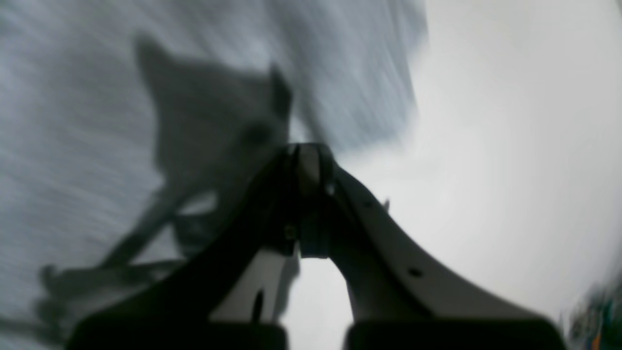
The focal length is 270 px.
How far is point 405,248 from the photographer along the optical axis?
6.5cm

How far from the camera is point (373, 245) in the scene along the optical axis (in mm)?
66

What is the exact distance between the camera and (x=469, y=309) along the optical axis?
0.048 m
